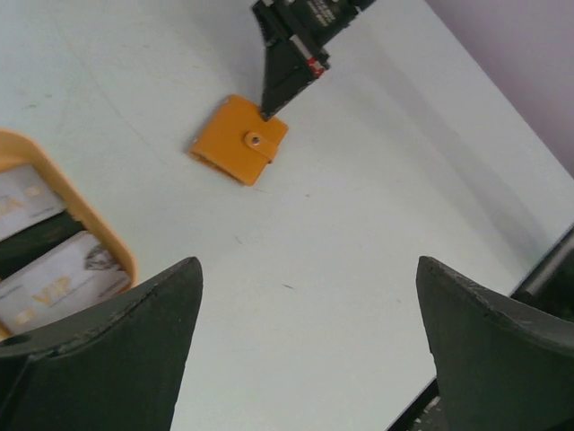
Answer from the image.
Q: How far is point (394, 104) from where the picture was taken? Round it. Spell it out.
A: Twenty-three inches
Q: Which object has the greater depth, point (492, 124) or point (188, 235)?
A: Point (492, 124)
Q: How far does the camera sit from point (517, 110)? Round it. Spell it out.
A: Thirty inches
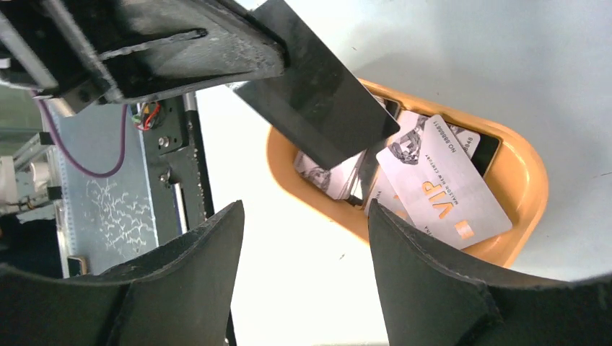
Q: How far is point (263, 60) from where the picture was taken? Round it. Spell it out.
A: Five inches
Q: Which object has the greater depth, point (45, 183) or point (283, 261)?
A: Point (45, 183)
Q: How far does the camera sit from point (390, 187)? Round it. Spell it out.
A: Nine inches
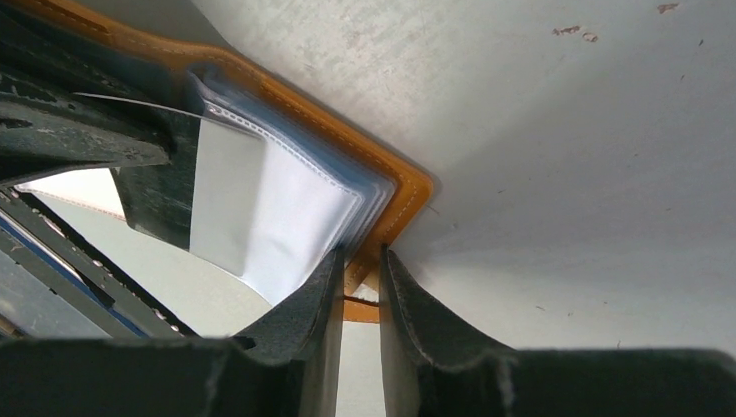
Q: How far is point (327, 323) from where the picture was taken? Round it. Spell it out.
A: Three inches
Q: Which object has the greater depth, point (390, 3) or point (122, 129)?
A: Point (122, 129)
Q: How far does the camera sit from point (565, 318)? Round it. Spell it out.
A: Five inches
